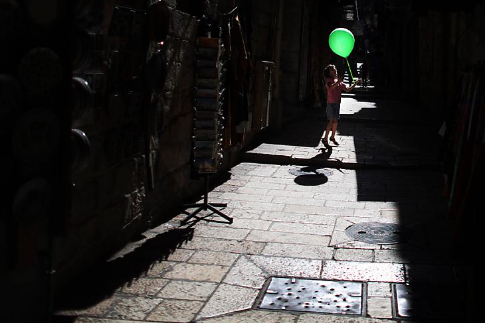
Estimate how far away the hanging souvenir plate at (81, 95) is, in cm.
354.1
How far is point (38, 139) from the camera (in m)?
2.541
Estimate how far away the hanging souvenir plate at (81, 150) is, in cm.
348.4
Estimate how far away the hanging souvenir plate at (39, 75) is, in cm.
253.5
